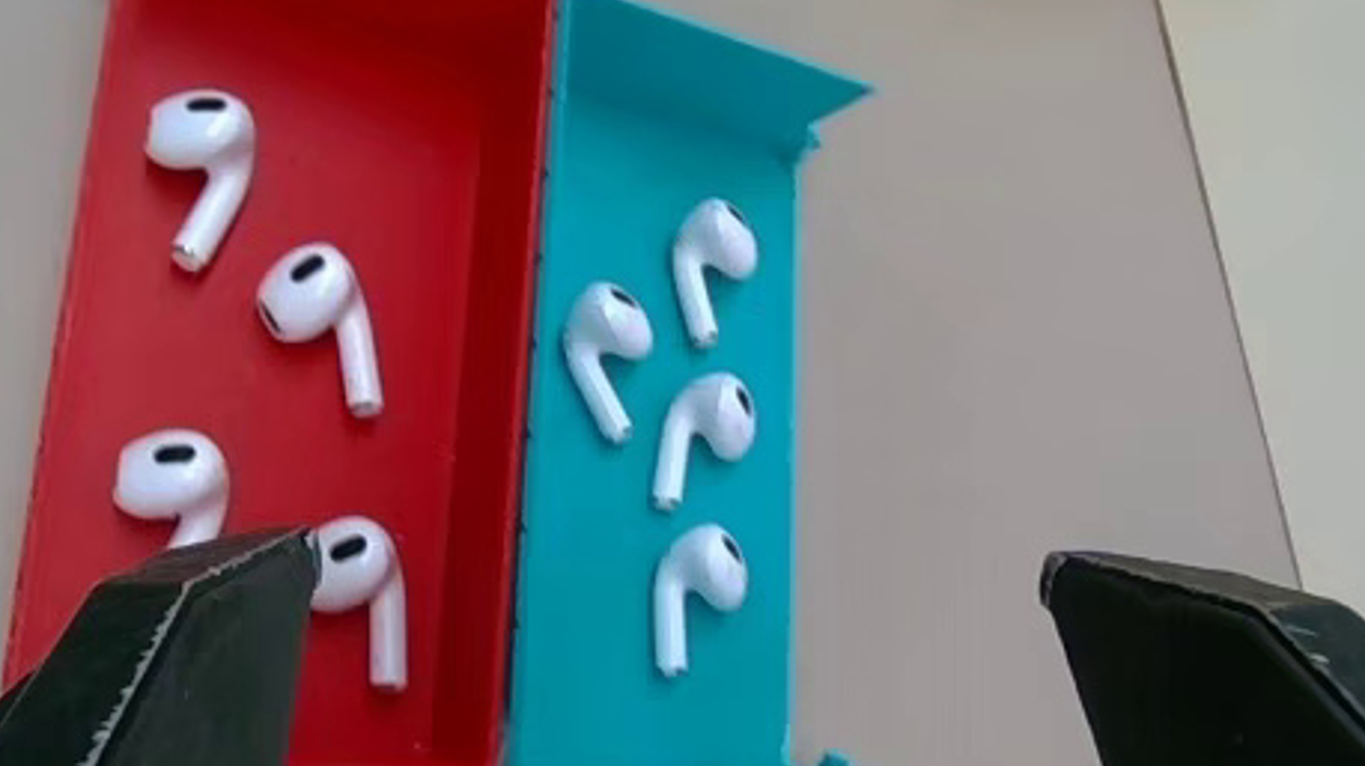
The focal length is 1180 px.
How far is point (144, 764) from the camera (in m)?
0.066
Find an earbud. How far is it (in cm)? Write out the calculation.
Location: (195, 129)
Edges: (201, 90), (201, 269)
Size in the image = 269 - 90 = 179 px
True size ≈ 3.1 cm
Depth = focal length * true size / size in the image = 1180 * 3.1 / 179 = 20.4 cm
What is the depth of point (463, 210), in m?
0.234
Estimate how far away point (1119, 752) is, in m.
0.092
